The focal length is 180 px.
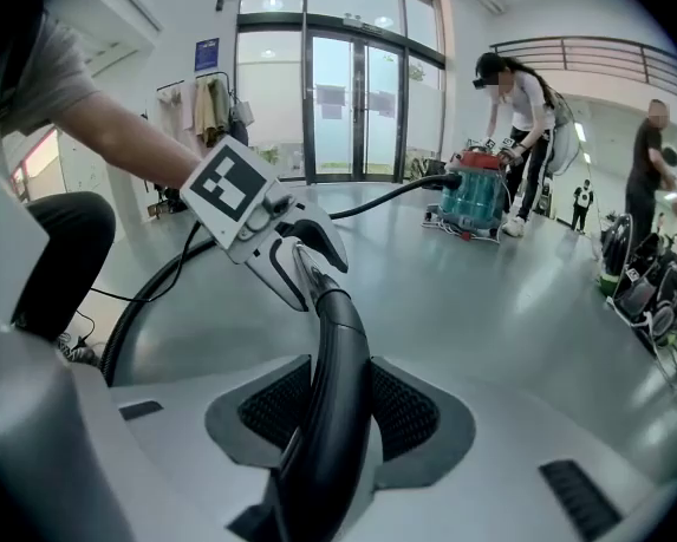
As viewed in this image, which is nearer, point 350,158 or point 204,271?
point 204,271

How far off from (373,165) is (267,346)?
3.212 metres

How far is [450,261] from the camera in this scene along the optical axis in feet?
1.929

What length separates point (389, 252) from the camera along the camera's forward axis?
2.123 feet

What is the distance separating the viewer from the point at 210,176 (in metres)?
0.125

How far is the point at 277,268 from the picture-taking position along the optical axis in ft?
0.645

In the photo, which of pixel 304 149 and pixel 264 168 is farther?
pixel 304 149

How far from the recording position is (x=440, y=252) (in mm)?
650

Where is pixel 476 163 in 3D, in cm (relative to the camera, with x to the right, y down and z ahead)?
(65.6, -51.5, 64.1)

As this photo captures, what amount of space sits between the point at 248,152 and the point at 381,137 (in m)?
3.281

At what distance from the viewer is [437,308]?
0.392 metres

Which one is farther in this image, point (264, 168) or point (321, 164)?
point (321, 164)

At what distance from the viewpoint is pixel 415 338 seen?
1.068 ft

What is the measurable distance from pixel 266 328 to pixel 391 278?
1.172ft

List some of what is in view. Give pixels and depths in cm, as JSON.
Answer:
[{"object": "teal canister vacuum cleaner", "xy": [473, 198], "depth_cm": 72.3}]

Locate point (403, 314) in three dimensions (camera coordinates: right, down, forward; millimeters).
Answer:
(147, 99, 382)

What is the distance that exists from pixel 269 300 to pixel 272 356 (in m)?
0.159

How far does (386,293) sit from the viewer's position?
0.446 m
